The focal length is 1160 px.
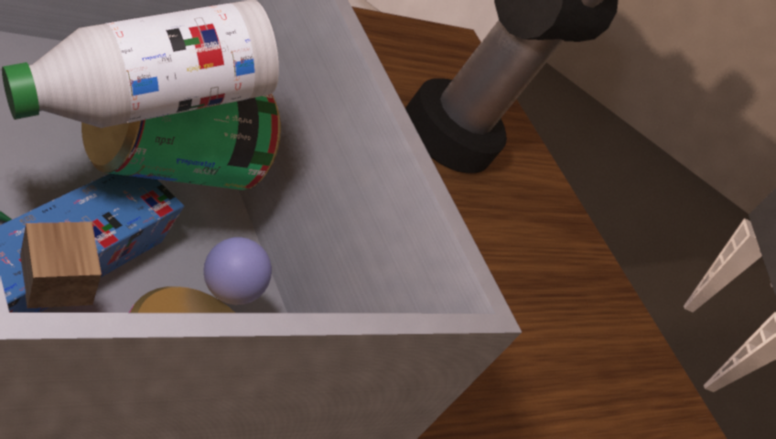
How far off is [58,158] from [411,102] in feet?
1.196

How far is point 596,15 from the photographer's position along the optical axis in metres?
0.956

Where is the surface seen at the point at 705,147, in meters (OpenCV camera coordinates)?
(0.891, -0.202, 3.246)

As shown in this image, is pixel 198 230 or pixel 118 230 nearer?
pixel 118 230

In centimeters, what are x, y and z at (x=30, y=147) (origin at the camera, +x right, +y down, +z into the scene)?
(-24.0, -4.8, 77.7)

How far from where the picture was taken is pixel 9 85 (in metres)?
0.627

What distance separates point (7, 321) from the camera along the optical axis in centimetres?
46.7

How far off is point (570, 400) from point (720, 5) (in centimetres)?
235.5

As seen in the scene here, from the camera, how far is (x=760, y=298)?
118.45 inches

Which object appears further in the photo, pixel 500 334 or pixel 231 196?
pixel 231 196

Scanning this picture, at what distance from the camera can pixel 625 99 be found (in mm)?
3248

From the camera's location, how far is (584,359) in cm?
95.4

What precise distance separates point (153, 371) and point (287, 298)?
28.1 centimetres

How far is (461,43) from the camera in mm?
1210

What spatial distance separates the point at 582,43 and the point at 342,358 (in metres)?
2.737

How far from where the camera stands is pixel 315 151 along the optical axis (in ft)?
2.578

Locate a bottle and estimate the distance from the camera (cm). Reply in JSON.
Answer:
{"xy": [150, 67], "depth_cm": 64.2}
